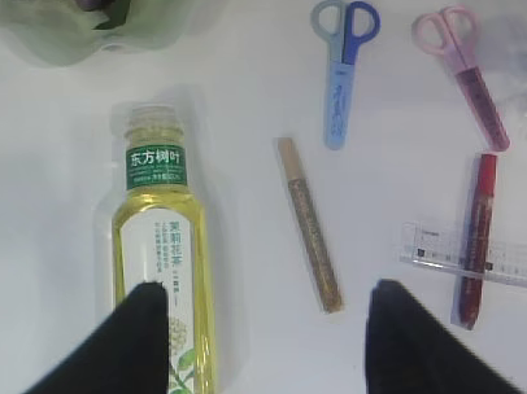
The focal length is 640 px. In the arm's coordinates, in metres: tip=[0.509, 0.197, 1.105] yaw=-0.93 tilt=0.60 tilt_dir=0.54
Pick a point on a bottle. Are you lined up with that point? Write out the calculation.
Bottle: at (160, 244)
Spot straight below the gripper: (227, 312)
Gap right in the picture ≈ -0.044 m
Gap up in the picture ≈ 0.041 m
Picture right, in the arm's axes = (cos(yaw), sin(yaw)) = (cos(-0.93), sin(-0.93)) = (0.598, -0.802)
Picture up, in the arm's axes = (-sin(yaw), cos(yaw)) = (0.802, 0.598)
Move = gap right * picture right + gap up * picture up = -0.044 * (0.598, -0.802) + 0.041 * (0.802, 0.598) = (0.007, 0.060) m
Target = tip + move = (0.509, 0.197) + (0.007, 0.060) = (0.516, 0.257) m
Length of the move = sqrt(0.007^2 + 0.060^2) = 0.060 m
Lined up (within 0.02 m)? 0.060 >= 0.02, so no
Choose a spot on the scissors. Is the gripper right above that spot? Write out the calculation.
Scissors: at (344, 43)
Spot straight below the gripper: (227, 312)
Gap right in the picture ≈ 0.086 m
Gap up in the picture ≈ 0.205 m
Picture right, in the arm's axes = (cos(yaw), sin(yaw)) = (cos(-0.93), sin(-0.93)) = (0.598, -0.802)
Picture up, in the arm's axes = (-sin(yaw), cos(yaw)) = (0.802, 0.598)
Move = gap right * picture right + gap up * picture up = 0.086 * (0.598, -0.802) + 0.205 * (0.802, 0.598) = (0.216, 0.054) m
Target = tip + move = (0.509, 0.197) + (0.216, 0.054) = (0.725, 0.251) m
Length of the move = sqrt(0.216^2 + 0.054^2) = 0.223 m
Lined up (within 0.02 m)? 0.223 >= 0.02, so no
